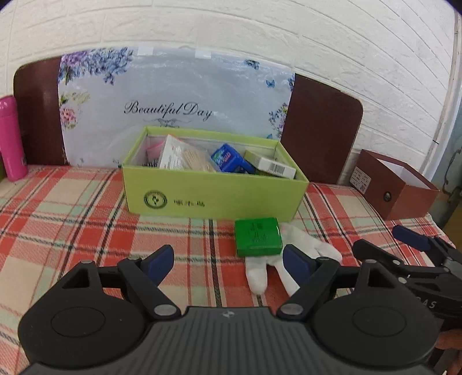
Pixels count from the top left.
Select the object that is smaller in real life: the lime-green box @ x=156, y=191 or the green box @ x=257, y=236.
green box
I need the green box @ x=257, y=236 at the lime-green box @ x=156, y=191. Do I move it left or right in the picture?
left
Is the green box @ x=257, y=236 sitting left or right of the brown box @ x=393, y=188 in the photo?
left
